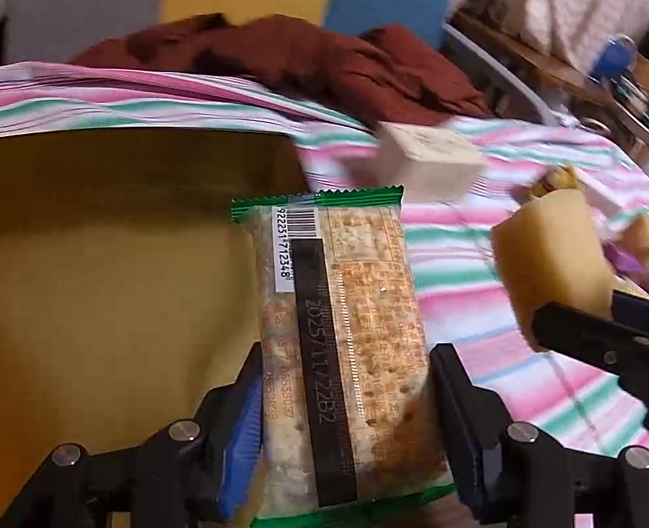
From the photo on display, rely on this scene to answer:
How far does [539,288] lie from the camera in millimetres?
150

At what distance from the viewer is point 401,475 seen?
95mm

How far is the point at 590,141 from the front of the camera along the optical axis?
662 millimetres

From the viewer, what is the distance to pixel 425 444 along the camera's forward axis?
0.099 meters

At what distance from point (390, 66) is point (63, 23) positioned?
72.9 cm

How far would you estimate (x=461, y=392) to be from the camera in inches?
3.67

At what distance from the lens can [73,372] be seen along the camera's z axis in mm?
188

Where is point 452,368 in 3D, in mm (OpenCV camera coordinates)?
(34, 28, 103)

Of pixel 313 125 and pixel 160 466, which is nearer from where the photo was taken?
pixel 160 466

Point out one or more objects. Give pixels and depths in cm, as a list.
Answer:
- cracker packet (345,332): 11.2 cm
- dark red cloth (308,58): 40.3 cm
- gold box (28,285): 20.8 cm

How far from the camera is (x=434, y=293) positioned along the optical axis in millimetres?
290

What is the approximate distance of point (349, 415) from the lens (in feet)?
0.329

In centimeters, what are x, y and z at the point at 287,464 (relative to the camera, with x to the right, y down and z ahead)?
(-1.0, 5.0, 9.3)

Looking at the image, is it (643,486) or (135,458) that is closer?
(643,486)

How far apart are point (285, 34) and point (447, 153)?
239 mm

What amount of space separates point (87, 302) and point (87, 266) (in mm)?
27

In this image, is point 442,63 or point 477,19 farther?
point 477,19

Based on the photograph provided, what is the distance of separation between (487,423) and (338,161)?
319mm
